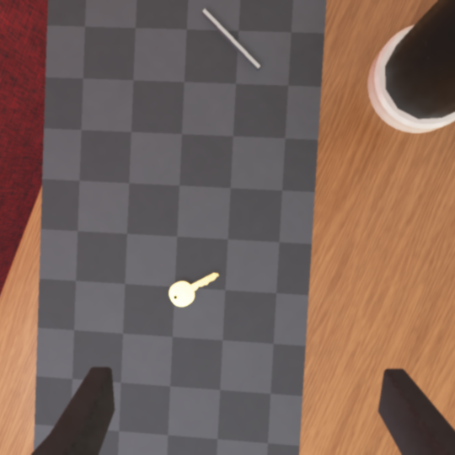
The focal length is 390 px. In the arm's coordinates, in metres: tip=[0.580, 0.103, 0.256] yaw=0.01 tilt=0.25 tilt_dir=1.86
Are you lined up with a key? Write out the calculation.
Key: pixel (188, 290)
Spot straight below the gripper: (246, 274)
Error right in the image ≈ -0.055 m
Error up in the image ≈ -0.015 m
Image right, in the arm's axes = (cos(yaw), sin(yaw)) = (cos(0.01), sin(0.01)) = (1.000, 0.010)
Image up, in the arm's axes = (-sin(yaw), cos(yaw)) = (-0.010, 1.000)
Move = error right * image right + error up * image up = -0.055 * (1.000, 0.010) + (-0.015) * (-0.010, 1.000) = (-0.055, -0.016) m
Goal = tip + move = (0.580, 0.103) + (-0.055, -0.016) = (0.525, 0.087) m
Distance to move = sqrt((-0.055)^2 + (-0.016)^2) = 0.057 m
Lined up (within 0.02 m)? 0.057 >= 0.02, so no
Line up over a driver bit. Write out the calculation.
Driver bit: pixel (231, 40)
Spot straight below the gripper: (246, 274)
Error right in the image ≈ -0.017 m
Error up in the image ≈ 0.213 m
Image right, in the arm's axes = (cos(yaw), sin(yaw)) = (cos(0.01), sin(0.01)) = (1.000, 0.010)
Image up, in the arm's axes = (-sin(yaw), cos(yaw)) = (-0.010, 1.000)
Move = error right * image right + error up * image up = -0.017 * (1.000, 0.010) + 0.213 * (-0.010, 1.000) = (-0.019, 0.213) m
Goal = tip + move = (0.580, 0.103) + (-0.019, 0.213) = (0.561, 0.316) m
Distance to move = sqrt((-0.019)^2 + 0.213^2) = 0.214 m
Lined up already (within 0.02 m)? 0.214 >= 0.02, so no
